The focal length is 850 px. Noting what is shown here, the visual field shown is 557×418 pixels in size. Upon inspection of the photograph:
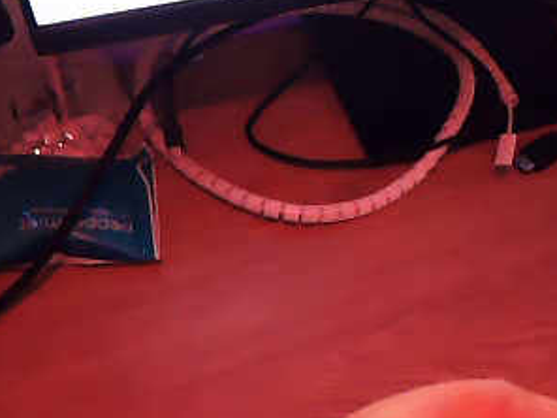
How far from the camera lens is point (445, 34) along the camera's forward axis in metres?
0.617

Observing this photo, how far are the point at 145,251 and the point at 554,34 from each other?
0.347 m

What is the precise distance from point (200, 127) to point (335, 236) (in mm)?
127

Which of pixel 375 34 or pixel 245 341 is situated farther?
pixel 375 34

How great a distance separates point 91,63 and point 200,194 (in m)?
0.116

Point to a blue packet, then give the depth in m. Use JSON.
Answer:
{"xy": [47, 211], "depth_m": 0.509}

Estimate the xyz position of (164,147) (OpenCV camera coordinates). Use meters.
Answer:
(-0.071, -0.038, 0.564)

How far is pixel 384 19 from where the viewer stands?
630 millimetres

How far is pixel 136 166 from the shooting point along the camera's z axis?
21.44 inches

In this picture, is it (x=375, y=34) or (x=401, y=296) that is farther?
(x=375, y=34)

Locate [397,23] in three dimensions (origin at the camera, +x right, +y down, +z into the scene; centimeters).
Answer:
(8.7, -13.3, 62.7)

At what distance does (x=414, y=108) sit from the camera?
0.585 m

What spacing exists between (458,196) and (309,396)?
17.4 centimetres

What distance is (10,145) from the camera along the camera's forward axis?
556 mm

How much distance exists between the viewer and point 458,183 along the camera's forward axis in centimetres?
55.7

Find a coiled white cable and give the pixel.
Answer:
[350,208]

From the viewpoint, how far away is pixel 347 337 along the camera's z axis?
0.484 metres

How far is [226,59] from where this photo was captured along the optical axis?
2.075ft
